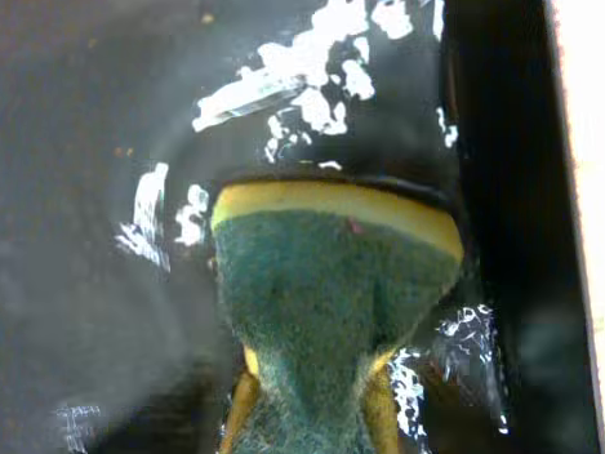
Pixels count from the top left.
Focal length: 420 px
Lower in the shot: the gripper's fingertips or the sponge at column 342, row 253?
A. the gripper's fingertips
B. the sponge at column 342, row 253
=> A
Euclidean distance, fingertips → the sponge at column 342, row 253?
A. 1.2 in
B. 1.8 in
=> A
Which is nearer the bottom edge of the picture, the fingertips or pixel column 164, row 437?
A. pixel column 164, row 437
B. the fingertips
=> A
